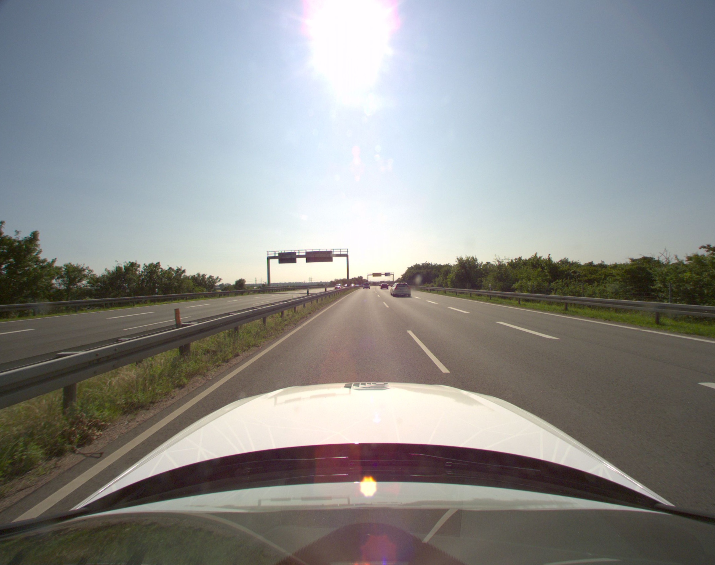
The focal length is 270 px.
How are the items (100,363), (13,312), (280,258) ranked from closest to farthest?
(100,363) → (13,312) → (280,258)

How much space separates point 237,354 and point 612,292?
1710cm

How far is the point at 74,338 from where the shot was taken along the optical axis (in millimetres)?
8842

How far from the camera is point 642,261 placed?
13625 millimetres

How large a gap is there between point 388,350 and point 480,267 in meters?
29.9

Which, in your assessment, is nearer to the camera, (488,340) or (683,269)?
(488,340)

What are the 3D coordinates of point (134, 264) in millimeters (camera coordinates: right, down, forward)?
(-21991, -1552, 25790)

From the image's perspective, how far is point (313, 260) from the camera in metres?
52.1

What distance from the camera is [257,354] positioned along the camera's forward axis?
5.72 metres

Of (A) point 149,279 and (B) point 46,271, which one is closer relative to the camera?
(B) point 46,271

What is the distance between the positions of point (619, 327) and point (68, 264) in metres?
34.4

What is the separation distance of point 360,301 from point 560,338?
1573 cm

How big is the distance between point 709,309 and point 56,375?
538 inches

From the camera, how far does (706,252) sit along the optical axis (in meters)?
9.74

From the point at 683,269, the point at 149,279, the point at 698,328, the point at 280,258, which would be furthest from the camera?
the point at 280,258

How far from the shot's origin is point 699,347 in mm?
6135

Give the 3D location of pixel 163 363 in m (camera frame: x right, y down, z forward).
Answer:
(-3.48, 1.42, 4.67)

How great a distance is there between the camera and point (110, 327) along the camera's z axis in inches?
432

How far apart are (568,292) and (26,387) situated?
790 inches

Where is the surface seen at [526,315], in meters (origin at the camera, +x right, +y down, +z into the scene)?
(7.38, 1.54, 12.04)

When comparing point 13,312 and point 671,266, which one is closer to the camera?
point 671,266

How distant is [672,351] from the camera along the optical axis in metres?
5.76

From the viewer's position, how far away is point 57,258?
19.3 m
